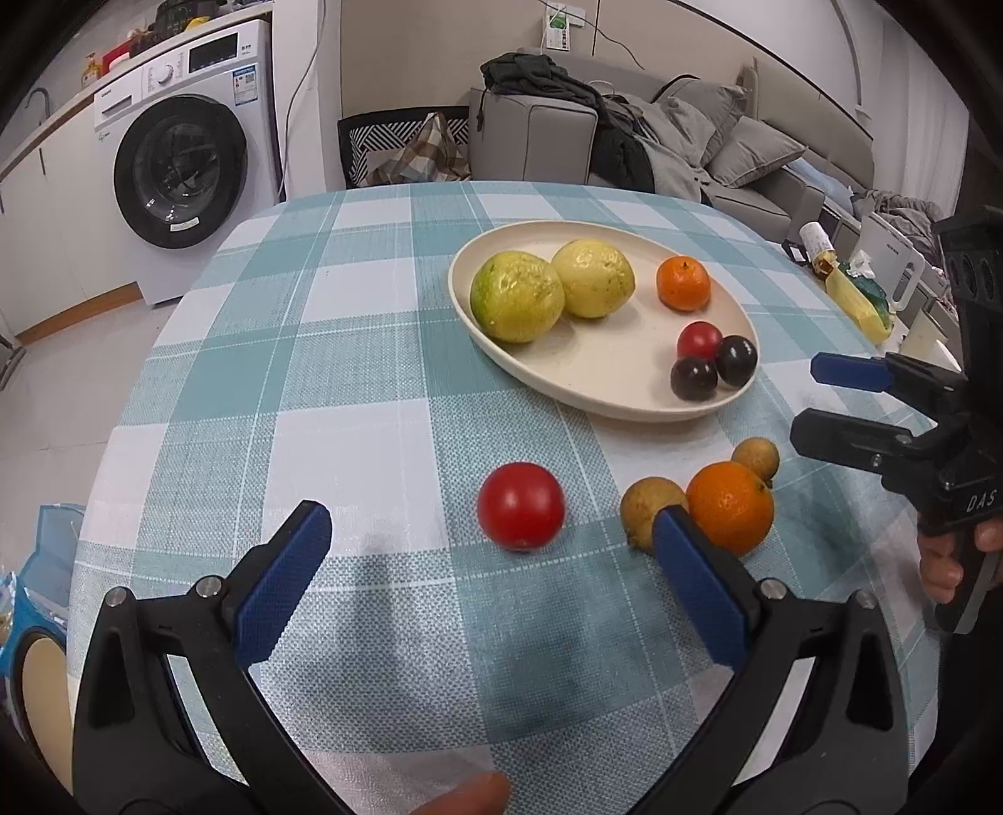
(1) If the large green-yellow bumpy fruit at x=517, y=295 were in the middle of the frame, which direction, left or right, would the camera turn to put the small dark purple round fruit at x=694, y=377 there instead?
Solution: Right.
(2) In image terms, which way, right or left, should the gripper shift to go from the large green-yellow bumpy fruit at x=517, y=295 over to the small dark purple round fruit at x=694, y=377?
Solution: Right.
